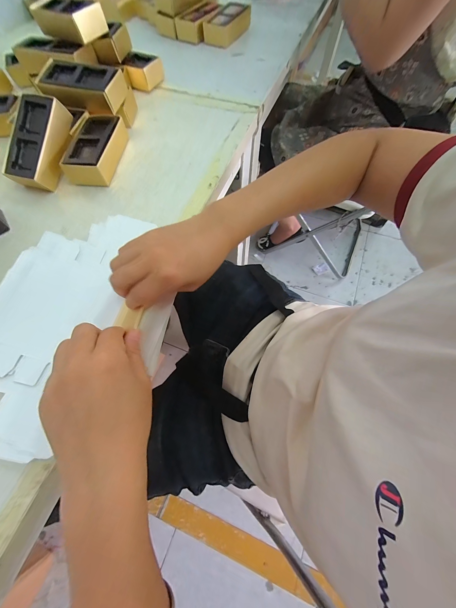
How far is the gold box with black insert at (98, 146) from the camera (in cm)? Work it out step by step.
Endpoints: (109, 116), (80, 186)
Real span: about 11.4 cm
Apparent span = sqrt((109 - 80)^2 + (186 - 116)^2) = 76 px
Focal length: about 230 px
Distance = focal length * real span / apparent span = 230 * 11.4 / 76 = 34.5 cm
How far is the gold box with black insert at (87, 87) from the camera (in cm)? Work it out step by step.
Endpoints: (36, 80), (127, 93)
Real span: about 14.0 cm
Apparent span = sqrt((127 - 36)^2 + (93 - 80)^2) = 92 px
Distance = focal length * real span / apparent span = 230 * 14.0 / 92 = 35.0 cm
